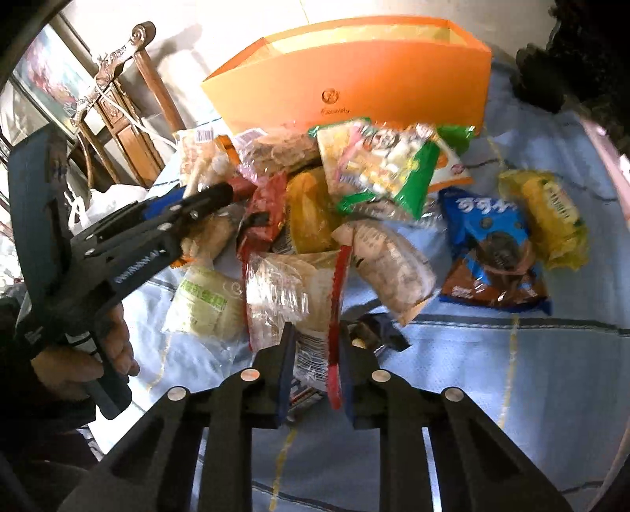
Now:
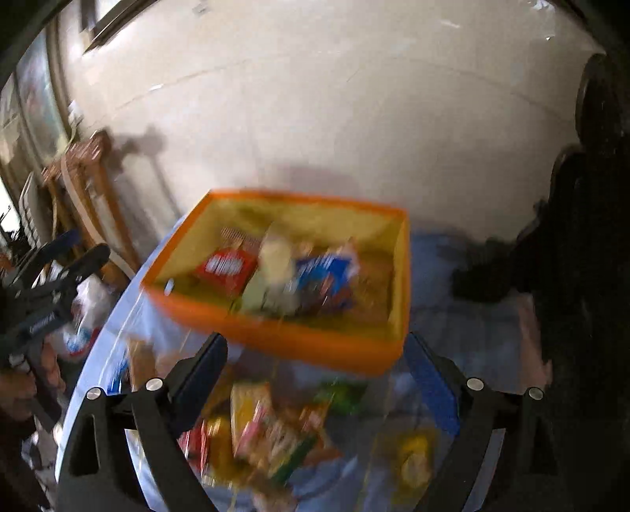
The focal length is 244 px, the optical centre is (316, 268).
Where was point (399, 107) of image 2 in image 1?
out of view
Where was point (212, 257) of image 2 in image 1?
hidden
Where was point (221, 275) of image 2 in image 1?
hidden
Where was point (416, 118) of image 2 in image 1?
out of view
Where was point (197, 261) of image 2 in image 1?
hidden
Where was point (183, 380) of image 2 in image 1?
on the gripper
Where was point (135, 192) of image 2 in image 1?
[173, 94]
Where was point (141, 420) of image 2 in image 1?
on the gripper
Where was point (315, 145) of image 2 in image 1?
out of view
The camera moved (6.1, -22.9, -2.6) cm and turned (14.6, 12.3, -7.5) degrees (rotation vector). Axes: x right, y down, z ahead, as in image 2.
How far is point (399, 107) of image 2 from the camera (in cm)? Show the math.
Same point in image 1: out of view, so can't triangulate
Estimated depth ≈ 25.8 cm
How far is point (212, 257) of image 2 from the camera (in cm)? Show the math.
Same point in image 1: hidden, so can't triangulate
Estimated depth ≈ 39.9 cm
